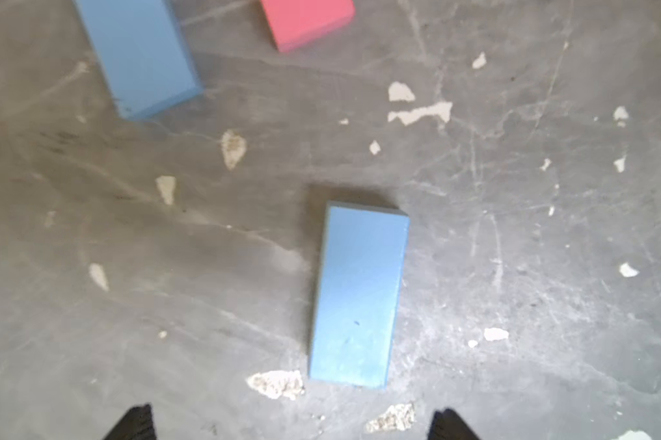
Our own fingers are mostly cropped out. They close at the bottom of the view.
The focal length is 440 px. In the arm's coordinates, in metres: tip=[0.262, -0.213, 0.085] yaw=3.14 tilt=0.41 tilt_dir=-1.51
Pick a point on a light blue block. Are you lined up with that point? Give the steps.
Light blue block: at (358, 294)
Where the gripper would land: (287, 309)
Gap right in the picture: about 0.025 m
Gap up in the picture: about 0.010 m
Picture right, in the arm's axes = (cos(yaw), sin(yaw)) = (cos(3.14), sin(3.14)) = (-1.000, 0.002)
Picture up, in the arm's axes = (-sin(yaw), cos(yaw)) = (-0.002, -1.000)
Move = gap right * picture right + gap up * picture up = 0.025 * (-1.000, 0.002) + 0.010 * (-0.002, -1.000) = (-0.025, -0.010) m
Target = tip + move = (0.262, -0.213) + (-0.025, -0.010) = (0.237, -0.223) m
Distance to move = sqrt((-0.025)^2 + (-0.010)^2) = 0.027 m
Lined up (within 0.02 m)? 0.027 >= 0.02, so no
